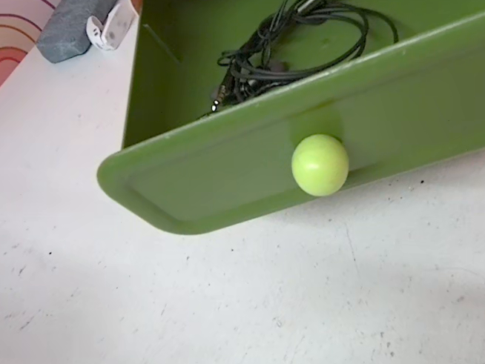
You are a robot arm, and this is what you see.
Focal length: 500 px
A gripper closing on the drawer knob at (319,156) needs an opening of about 0.024 m.
